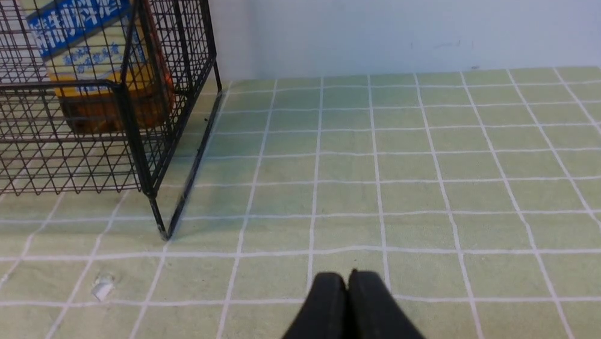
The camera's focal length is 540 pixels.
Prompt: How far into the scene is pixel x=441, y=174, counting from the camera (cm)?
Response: 42.0 centimeters

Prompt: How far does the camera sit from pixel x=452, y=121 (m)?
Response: 0.489 meters

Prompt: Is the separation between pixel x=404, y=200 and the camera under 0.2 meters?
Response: no

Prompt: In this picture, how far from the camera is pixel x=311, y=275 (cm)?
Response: 34.0 centimeters

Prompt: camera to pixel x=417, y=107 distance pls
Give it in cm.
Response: 51.8 centimeters

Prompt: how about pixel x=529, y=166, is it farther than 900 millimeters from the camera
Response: no

